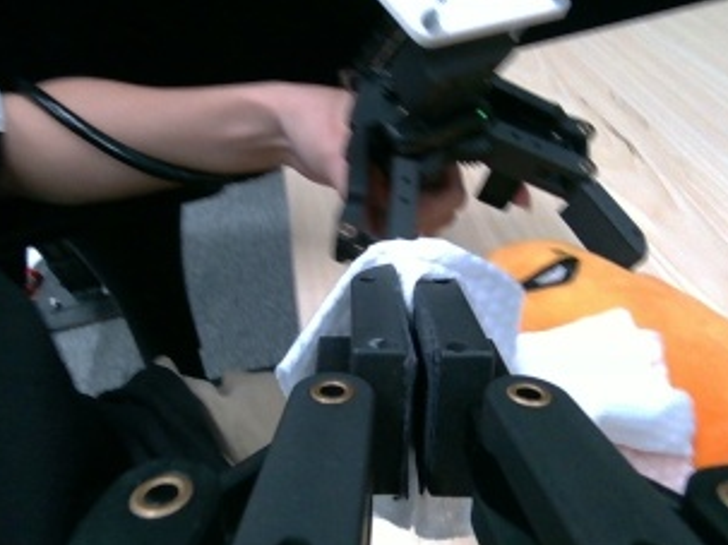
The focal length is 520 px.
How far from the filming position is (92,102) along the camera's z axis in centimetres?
32.5

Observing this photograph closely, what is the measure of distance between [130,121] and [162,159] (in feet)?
0.096

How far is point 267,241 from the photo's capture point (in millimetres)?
1445

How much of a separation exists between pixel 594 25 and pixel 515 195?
0.443 meters

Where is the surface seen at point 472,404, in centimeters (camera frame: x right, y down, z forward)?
(1.5, 1.9, 7.5)

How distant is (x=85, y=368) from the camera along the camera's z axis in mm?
1274

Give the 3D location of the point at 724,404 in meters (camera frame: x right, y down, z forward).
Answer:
(0.112, 0.041, 0.165)

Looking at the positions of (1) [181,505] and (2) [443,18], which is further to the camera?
(2) [443,18]

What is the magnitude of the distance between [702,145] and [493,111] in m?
0.234

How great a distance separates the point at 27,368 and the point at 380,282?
242 millimetres

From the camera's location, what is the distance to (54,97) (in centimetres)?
32.8

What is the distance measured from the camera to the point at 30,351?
0.860ft

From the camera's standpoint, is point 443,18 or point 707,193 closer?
point 443,18

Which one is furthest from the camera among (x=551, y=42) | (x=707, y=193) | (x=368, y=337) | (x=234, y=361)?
(x=234, y=361)

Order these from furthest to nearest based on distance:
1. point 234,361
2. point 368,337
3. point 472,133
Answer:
point 234,361, point 472,133, point 368,337

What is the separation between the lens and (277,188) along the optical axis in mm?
1609

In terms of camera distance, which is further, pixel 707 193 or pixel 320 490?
pixel 707 193

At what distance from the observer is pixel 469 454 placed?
0.076 meters

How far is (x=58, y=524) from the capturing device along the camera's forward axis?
0.239m

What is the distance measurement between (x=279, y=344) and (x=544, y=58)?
2.835 ft

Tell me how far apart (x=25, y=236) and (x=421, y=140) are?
0.319m

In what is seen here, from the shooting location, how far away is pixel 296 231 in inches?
15.38

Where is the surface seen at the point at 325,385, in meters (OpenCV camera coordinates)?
(-0.005, 0.015, 0.069)
